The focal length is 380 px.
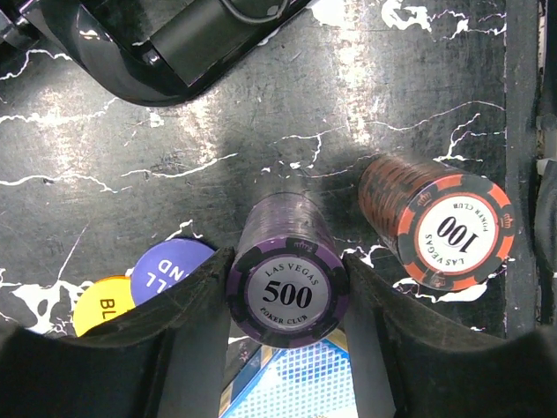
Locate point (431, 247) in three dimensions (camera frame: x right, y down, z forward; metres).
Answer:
(0.050, 0.012, 0.122)

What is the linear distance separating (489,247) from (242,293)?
3.23 inches

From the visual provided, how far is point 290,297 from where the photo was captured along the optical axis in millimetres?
121

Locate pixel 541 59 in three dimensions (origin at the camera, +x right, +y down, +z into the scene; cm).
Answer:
(12.5, -7.1, 17.5)

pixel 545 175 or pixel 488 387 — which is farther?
pixel 545 175

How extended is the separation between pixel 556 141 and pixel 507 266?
0.069 meters

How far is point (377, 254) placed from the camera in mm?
192

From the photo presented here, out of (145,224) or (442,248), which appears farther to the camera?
(145,224)

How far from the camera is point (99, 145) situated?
0.576 feet

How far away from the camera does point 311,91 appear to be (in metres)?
0.172

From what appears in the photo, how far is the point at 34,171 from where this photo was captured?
17.7 cm

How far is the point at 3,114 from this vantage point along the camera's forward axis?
171 millimetres

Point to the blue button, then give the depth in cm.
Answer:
[164,269], 18.4 cm

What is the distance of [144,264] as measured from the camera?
0.183m

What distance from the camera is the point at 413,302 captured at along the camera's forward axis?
0.303 ft

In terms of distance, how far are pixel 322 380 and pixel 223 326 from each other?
8.9 cm

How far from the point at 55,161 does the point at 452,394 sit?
18.3 centimetres

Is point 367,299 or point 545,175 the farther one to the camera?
point 545,175
